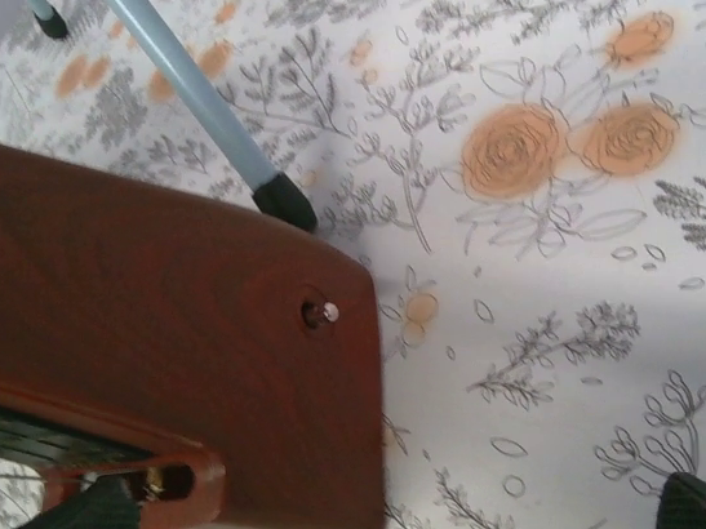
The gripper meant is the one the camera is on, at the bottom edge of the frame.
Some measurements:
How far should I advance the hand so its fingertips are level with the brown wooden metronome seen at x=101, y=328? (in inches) 1.5 inches.
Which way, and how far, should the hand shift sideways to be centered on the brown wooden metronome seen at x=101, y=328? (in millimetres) Left: 68 millimetres.
